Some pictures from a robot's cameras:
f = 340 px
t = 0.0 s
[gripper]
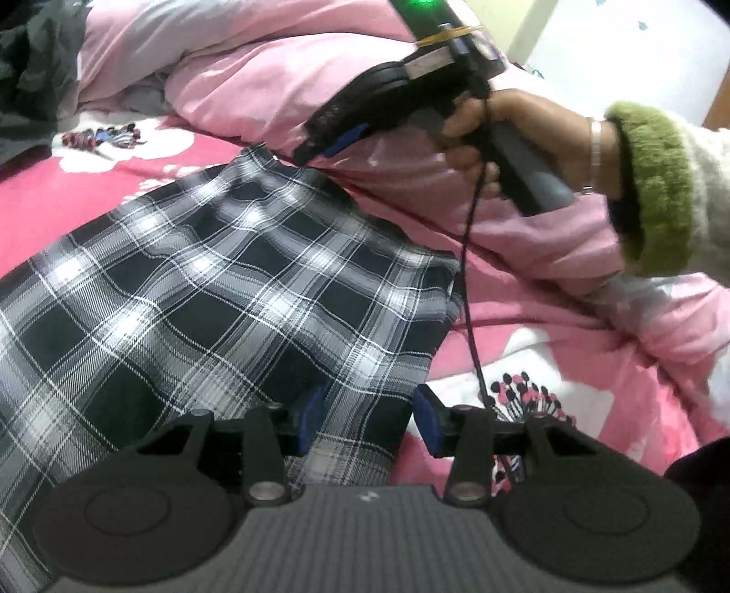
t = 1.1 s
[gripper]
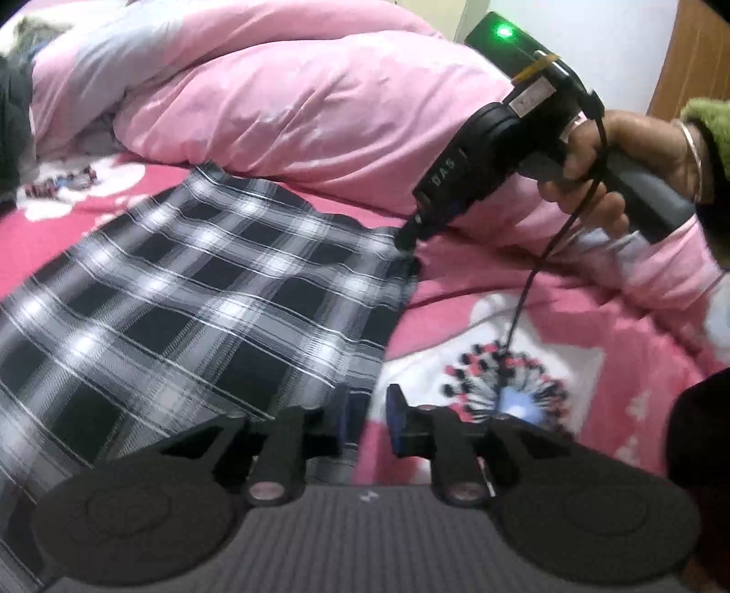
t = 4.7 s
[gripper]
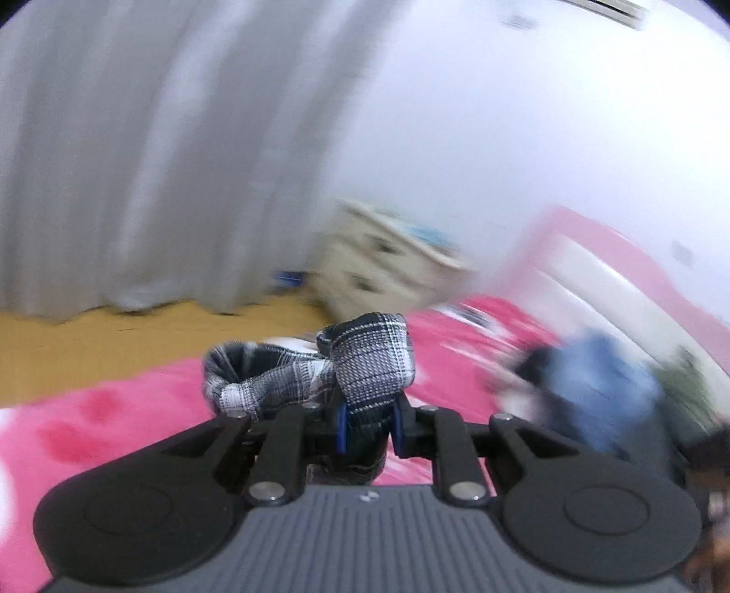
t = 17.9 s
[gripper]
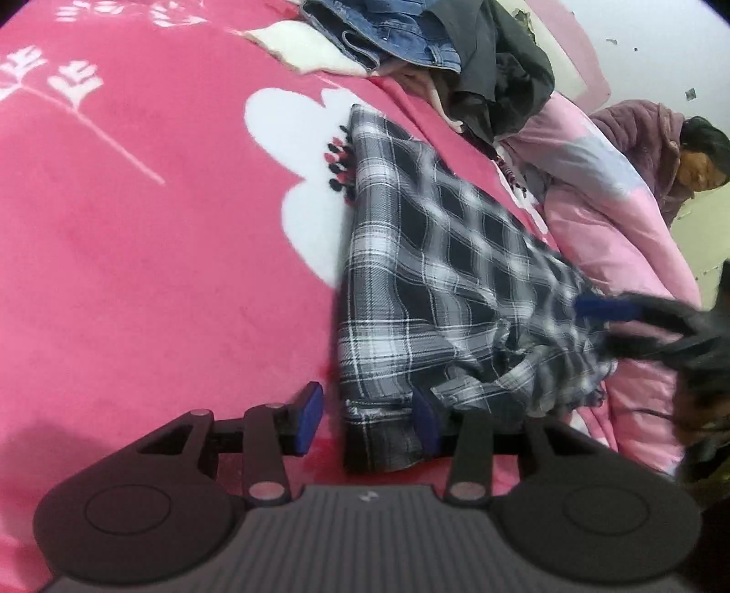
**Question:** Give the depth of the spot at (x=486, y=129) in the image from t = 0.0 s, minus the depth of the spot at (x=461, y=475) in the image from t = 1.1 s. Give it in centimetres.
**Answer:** 10.0cm

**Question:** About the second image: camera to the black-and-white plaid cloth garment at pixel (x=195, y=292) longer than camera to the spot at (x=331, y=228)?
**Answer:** no

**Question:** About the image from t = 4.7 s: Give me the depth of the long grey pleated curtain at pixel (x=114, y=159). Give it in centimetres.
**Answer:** approximately 72.1cm

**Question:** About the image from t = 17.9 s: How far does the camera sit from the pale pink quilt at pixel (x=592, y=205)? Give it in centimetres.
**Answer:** approximately 53.5cm

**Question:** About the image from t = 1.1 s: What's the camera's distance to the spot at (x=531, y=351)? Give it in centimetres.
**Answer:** approximately 22.7cm

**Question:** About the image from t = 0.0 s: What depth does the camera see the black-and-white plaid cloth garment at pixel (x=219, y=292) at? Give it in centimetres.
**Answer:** approximately 16.9cm

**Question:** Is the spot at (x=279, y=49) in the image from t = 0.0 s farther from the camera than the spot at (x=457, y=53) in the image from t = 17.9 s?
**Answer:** no

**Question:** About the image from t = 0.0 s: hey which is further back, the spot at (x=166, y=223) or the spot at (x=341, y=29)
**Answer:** the spot at (x=341, y=29)

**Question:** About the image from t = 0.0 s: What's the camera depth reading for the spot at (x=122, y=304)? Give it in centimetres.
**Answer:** approximately 13.9cm

